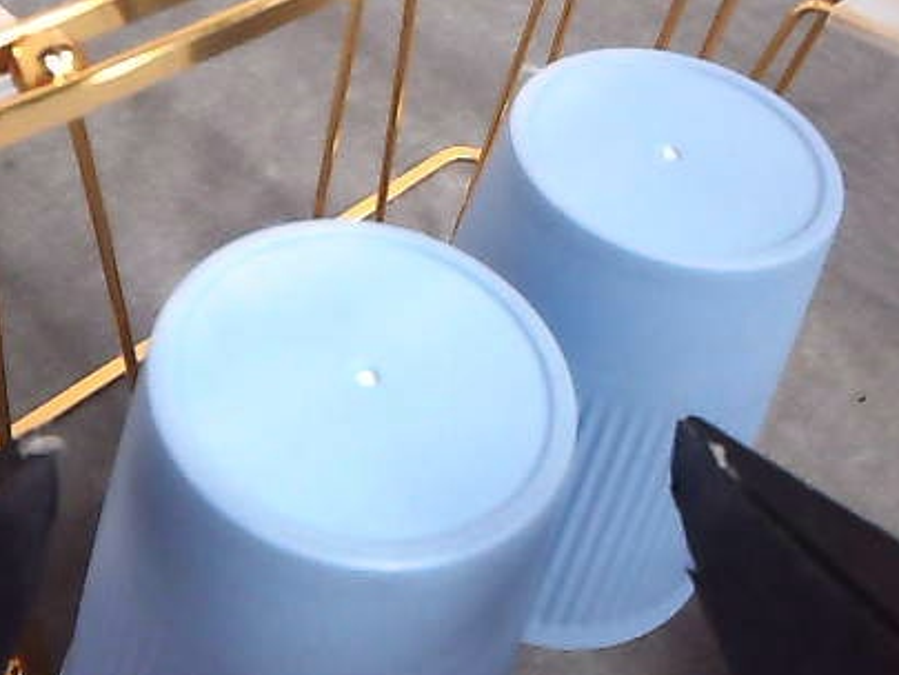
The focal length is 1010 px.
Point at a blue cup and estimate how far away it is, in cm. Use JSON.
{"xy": [342, 465], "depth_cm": 12.1}
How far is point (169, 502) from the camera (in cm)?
12.1
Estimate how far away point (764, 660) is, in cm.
9.9
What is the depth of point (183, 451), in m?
0.119
